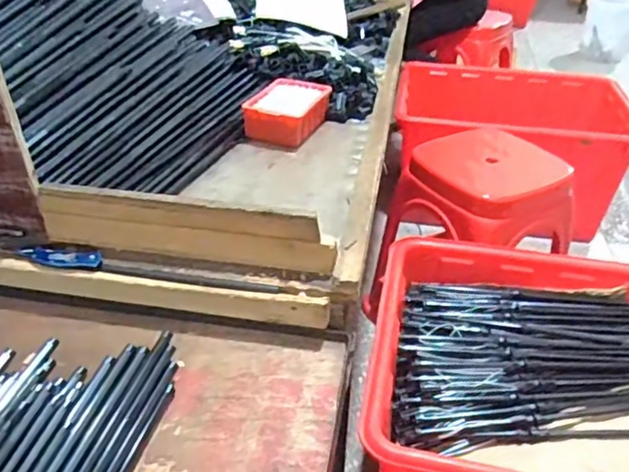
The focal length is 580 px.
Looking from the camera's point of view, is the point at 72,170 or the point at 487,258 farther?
the point at 487,258

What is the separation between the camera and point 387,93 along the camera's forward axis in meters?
1.024

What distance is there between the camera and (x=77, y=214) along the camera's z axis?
647mm

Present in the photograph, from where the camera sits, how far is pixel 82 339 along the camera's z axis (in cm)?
59.9

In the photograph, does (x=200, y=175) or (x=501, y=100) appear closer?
(x=200, y=175)

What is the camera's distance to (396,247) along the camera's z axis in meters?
1.155

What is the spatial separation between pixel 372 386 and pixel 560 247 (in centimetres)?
64.7

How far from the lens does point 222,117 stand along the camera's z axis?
93.9 cm

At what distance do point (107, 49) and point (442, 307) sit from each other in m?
0.749

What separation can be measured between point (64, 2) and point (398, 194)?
2.552 ft

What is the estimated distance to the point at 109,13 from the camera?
0.933 metres

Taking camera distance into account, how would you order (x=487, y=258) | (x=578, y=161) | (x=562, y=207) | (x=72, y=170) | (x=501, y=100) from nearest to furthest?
1. (x=72, y=170)
2. (x=487, y=258)
3. (x=562, y=207)
4. (x=578, y=161)
5. (x=501, y=100)

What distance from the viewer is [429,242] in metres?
1.177

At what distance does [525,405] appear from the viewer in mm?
939

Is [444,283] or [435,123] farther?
[435,123]

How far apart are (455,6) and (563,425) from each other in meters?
1.585

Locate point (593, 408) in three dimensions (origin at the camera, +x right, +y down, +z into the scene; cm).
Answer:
(44.7, 27.6, 93.5)

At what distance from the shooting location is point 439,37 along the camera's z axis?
2.183 m

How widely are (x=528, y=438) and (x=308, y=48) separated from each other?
0.787 metres

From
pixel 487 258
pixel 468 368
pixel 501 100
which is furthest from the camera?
pixel 501 100

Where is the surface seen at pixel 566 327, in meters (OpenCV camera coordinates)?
(0.458, 0.165, 1.058)

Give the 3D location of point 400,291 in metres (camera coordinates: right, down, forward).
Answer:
(0.158, 0.102, 1.077)

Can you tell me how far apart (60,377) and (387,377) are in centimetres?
50.8
